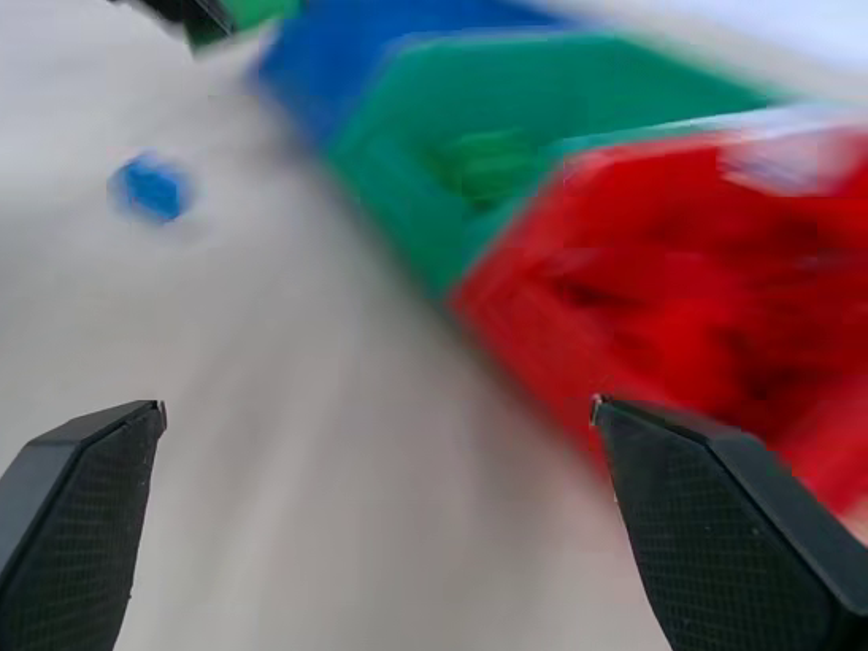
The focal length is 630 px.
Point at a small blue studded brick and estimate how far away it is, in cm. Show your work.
Position in the image: (149, 184)
Edge pixels: (120, 170), (185, 205)
Size in the image = √((185 - 120)² + (205 - 170)²) = 74 px
Physical size ≈ 3.4 cm
Depth = focal length · physical size / size in the image = 630 · 3.4 / 74 = 28.9 cm
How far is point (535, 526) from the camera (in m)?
0.186
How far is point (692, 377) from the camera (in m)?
0.182
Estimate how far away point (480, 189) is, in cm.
26.7
